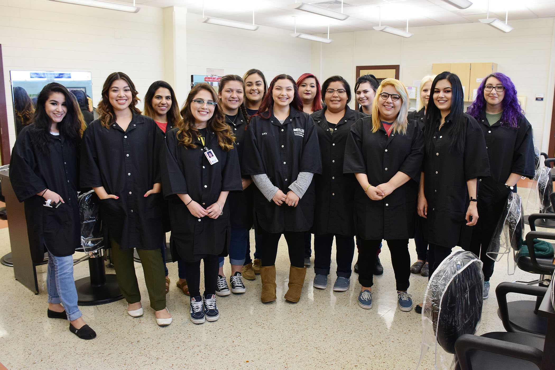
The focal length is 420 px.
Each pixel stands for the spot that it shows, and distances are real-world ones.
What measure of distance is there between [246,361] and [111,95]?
5.40 feet

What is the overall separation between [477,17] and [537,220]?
581 centimetres

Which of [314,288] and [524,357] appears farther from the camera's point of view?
[314,288]

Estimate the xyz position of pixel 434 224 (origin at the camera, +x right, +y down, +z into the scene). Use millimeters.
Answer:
(946, 236, 2510)

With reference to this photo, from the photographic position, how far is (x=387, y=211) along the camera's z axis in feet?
8.50

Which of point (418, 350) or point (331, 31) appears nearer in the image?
point (418, 350)

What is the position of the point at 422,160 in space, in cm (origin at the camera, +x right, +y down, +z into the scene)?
(90, -15, 258)

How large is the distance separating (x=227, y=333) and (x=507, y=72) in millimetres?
8087

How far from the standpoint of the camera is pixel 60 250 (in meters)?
2.29

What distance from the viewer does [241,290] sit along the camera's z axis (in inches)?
117

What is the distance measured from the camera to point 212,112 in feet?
8.15

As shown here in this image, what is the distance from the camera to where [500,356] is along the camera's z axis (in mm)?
1480

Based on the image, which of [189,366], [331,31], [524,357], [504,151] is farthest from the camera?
[331,31]

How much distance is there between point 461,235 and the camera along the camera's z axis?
2.54 meters

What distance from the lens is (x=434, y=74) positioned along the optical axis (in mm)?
8805

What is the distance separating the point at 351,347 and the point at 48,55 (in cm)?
602

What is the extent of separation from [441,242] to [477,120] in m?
0.87

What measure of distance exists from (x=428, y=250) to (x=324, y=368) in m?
1.10

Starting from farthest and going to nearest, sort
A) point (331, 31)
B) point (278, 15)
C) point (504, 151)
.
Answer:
point (331, 31)
point (278, 15)
point (504, 151)

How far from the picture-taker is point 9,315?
104 inches

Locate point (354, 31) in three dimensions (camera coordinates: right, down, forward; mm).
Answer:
(1849, -3663, 9984)

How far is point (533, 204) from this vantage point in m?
3.99

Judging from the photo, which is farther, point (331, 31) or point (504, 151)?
point (331, 31)
